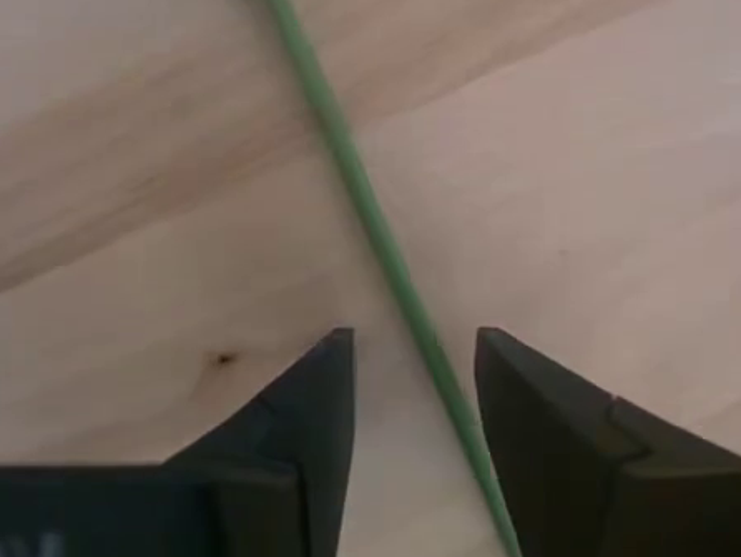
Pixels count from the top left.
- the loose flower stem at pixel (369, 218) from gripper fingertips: 3.0 centimeters
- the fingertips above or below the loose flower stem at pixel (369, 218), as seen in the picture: below
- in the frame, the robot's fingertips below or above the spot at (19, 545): above
